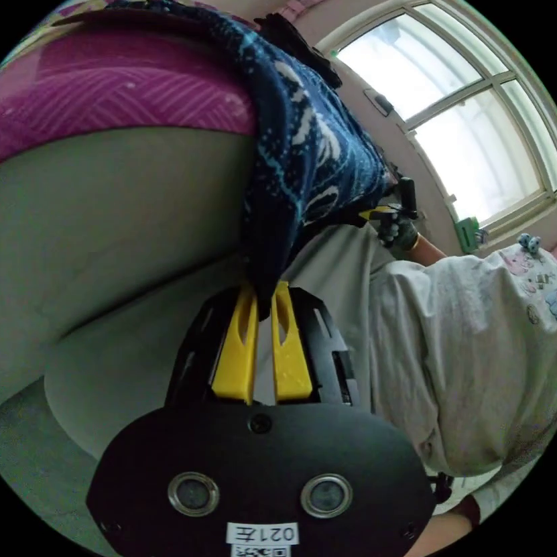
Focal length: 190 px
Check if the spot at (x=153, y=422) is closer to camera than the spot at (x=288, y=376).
Yes.
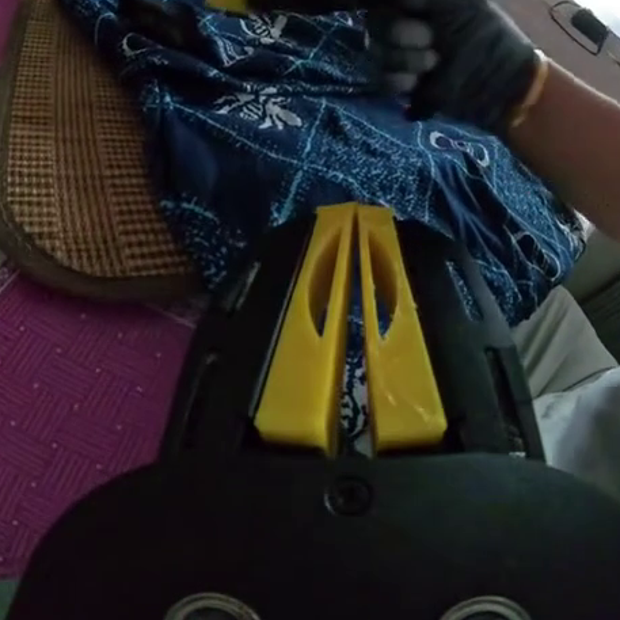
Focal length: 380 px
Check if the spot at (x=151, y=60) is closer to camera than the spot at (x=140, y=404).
No.
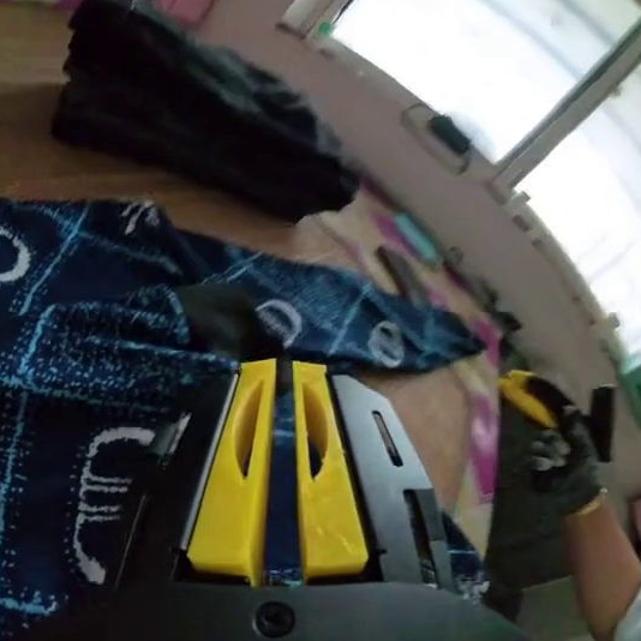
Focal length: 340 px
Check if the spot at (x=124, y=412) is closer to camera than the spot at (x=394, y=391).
Yes.
